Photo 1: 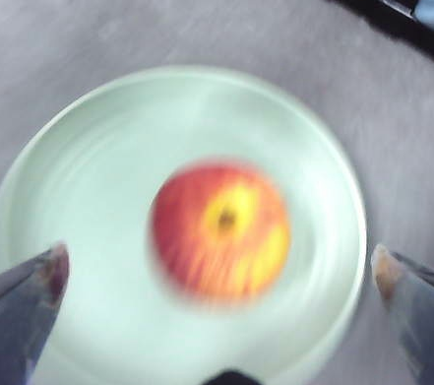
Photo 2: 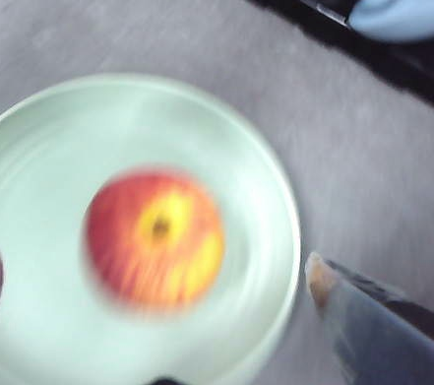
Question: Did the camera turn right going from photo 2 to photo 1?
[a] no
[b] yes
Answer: [a]

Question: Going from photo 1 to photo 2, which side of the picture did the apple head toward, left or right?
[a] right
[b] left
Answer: [b]

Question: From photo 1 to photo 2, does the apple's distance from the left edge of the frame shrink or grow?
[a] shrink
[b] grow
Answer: [a]

